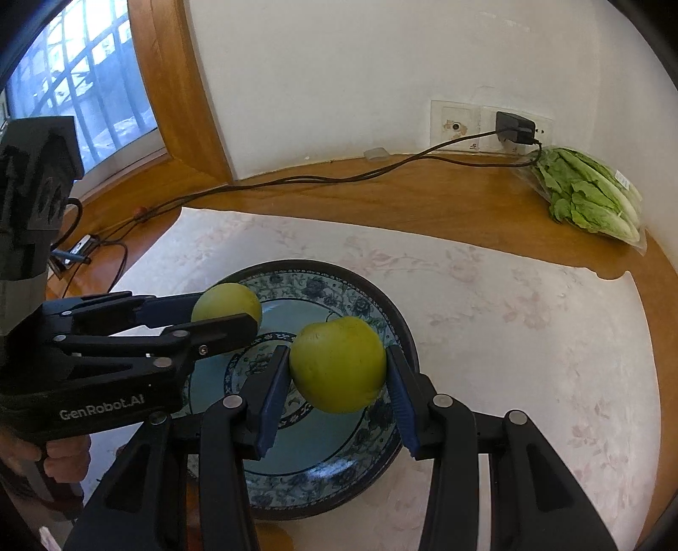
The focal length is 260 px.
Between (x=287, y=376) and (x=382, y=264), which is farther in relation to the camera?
(x=382, y=264)

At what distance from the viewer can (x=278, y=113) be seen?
0.32 meters

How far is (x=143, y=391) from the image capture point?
0.202 ft

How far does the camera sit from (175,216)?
34.9 centimetres

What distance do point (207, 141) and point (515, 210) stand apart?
44.4 cm

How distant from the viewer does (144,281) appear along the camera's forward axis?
24.3cm

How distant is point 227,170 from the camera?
37.1 cm

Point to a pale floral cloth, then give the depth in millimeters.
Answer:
(508, 305), 171 millimeters

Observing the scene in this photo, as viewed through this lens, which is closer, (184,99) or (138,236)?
(184,99)

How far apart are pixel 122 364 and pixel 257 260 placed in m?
0.18

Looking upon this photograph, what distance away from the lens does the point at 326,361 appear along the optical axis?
0.331 feet

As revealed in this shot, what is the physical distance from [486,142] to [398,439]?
45.6 cm

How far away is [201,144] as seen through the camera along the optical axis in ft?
1.07

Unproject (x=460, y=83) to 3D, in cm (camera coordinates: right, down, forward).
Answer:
(18.8, -31.6, 28.6)

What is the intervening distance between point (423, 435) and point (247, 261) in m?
0.22

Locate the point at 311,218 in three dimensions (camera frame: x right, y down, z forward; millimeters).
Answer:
(-32, -75, 286)

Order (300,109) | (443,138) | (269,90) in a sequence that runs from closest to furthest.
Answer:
(269,90)
(300,109)
(443,138)

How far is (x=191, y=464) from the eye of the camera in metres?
0.11

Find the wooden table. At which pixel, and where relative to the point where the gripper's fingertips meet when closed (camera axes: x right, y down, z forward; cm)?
[424,199], offset (9.8, -13.7, 15.6)
